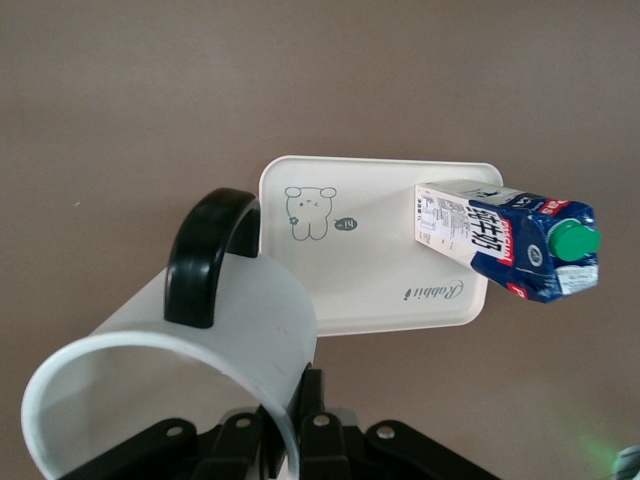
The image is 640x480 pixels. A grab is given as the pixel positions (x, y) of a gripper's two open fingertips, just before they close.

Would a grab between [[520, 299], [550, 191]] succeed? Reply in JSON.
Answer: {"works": true}

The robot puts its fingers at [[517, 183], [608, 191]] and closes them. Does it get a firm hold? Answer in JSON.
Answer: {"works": false, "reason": "slips"}

